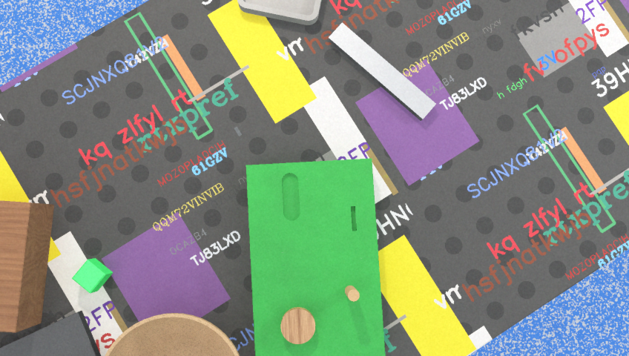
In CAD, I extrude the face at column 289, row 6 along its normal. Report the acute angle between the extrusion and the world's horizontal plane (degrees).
~90 deg.

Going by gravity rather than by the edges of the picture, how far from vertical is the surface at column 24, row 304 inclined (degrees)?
~0 deg.

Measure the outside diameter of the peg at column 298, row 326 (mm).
~35 mm.

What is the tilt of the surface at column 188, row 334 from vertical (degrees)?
~50 deg.

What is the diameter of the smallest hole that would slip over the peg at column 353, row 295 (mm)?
~11 mm.

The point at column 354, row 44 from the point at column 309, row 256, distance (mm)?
~240 mm.

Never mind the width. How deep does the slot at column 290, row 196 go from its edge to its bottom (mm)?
~3 mm.

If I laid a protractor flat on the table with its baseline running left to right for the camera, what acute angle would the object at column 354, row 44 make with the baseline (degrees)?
~41 deg.

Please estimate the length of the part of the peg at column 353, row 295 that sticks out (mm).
~36 mm.

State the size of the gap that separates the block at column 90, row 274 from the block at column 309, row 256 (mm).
~151 mm.

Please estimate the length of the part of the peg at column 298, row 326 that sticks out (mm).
~11 mm.

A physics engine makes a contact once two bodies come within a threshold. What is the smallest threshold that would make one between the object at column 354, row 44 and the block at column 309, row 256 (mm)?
~74 mm.

